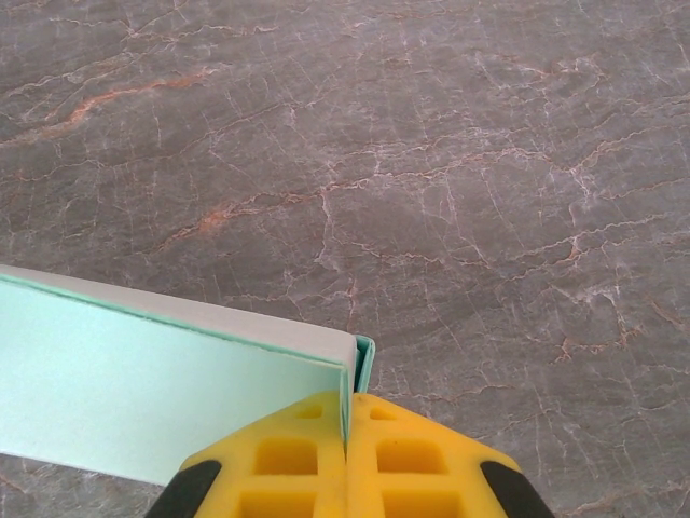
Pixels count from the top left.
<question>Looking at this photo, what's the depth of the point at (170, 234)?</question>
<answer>225mm</answer>
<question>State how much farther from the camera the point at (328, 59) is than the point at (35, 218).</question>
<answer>43mm</answer>
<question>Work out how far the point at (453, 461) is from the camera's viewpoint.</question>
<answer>64mm</answer>
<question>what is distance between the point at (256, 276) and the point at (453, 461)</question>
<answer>168mm</answer>
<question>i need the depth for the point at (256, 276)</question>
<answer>218mm</answer>
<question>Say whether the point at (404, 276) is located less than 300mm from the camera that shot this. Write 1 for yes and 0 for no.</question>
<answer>1</answer>
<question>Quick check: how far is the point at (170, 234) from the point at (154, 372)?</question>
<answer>149mm</answer>
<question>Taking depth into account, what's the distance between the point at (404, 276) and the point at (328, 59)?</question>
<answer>152mm</answer>
